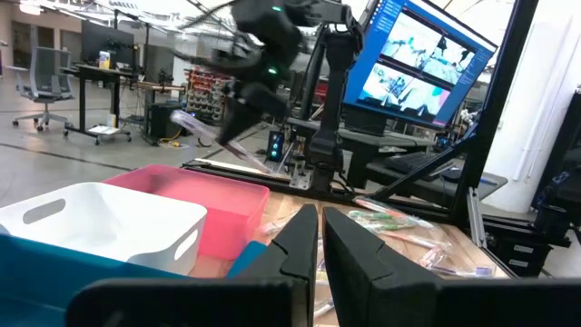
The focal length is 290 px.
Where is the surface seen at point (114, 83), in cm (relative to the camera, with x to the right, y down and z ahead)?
(-201.5, -93.8, 329.4)

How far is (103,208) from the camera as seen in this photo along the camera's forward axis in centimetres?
40.7

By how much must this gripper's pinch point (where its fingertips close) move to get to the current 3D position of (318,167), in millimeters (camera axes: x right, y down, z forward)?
(45, -16, 534)

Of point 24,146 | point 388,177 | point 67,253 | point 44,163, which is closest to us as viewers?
point 67,253

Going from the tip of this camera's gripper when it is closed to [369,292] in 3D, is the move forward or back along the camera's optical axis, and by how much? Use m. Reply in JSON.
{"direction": "back", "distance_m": 0.049}

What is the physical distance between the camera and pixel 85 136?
2.99 metres

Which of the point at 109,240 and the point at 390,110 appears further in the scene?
the point at 390,110

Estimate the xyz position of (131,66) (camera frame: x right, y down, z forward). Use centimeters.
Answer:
(-190.5, -116.8, 343.1)

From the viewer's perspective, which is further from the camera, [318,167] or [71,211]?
[318,167]

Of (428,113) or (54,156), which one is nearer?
(428,113)

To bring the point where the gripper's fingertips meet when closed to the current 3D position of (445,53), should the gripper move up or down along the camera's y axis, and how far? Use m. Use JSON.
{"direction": "up", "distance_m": 0.304}

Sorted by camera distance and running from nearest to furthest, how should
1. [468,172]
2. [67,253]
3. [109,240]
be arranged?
[67,253]
[109,240]
[468,172]

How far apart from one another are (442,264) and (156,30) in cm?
431.7

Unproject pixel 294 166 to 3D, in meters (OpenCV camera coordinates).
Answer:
(0.004, 0.001, 0.724)

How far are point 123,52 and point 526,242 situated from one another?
3.99 m

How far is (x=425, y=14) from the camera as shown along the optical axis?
677 mm

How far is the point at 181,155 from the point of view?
2.99m

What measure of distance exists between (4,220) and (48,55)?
3738 mm

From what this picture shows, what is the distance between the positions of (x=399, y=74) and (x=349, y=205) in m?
0.36

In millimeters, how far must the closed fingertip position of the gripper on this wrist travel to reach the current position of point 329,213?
10

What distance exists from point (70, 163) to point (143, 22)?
2.29 m

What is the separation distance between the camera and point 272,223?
1.576ft

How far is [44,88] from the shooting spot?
3.01 m

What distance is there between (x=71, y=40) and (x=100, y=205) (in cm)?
462.8

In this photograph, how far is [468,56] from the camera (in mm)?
759

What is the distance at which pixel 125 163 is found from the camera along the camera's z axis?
2.58 meters

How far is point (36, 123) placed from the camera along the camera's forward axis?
3.07m
